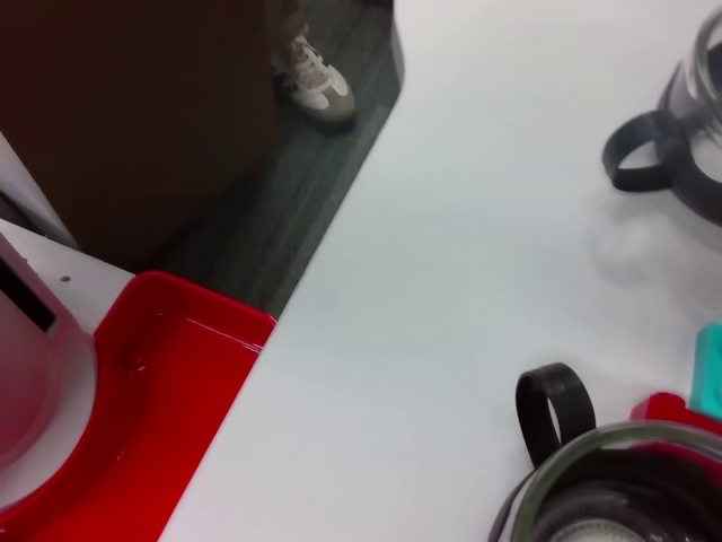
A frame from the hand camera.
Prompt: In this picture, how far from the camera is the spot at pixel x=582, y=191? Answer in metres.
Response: That's 0.248 metres.

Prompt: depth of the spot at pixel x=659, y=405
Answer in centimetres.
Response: 19.8 centimetres from the camera.

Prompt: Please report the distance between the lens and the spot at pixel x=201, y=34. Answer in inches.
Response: Close to 33.8 inches.

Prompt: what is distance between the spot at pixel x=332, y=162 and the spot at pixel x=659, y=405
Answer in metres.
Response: Close to 1.101 metres.

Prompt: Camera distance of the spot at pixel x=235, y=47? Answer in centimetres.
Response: The camera is 93.0 centimetres from the spot at pixel x=235, y=47.

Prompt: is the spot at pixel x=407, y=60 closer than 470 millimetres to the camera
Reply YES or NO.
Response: YES

